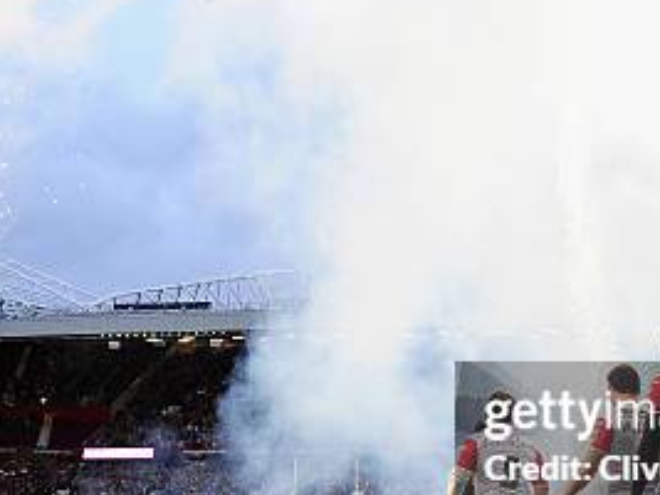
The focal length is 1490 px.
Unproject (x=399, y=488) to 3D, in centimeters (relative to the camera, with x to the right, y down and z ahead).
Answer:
(271, 946, 5821)

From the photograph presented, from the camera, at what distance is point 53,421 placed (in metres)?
67.1

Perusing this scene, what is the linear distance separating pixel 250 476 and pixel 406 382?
33.5 feet

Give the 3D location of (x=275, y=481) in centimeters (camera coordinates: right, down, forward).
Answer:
(-230, 988, 6266)

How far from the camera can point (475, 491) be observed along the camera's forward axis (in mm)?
11803

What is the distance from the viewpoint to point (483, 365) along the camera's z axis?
147ft

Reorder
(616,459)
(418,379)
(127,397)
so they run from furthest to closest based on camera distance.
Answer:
(127,397) → (418,379) → (616,459)

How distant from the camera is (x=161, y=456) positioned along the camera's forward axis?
63.9 meters

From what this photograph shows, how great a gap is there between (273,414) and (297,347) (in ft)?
17.2

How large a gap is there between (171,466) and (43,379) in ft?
28.1

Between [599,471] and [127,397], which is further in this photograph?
[127,397]

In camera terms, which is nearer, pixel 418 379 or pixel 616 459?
pixel 616 459

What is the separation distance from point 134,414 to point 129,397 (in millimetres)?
1043

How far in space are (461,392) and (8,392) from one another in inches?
1083

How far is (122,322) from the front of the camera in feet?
197

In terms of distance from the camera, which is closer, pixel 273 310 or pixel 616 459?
pixel 616 459

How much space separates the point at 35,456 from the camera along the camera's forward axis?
66.1 metres

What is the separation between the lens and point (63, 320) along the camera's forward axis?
60571 mm

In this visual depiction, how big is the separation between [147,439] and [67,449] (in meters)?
3.76

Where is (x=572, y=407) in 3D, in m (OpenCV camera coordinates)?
(4.26, 2.81, 26.14)

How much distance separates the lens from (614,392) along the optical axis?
34.6 ft

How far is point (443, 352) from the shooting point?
55139 millimetres

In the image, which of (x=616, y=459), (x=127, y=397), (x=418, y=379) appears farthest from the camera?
(x=127, y=397)
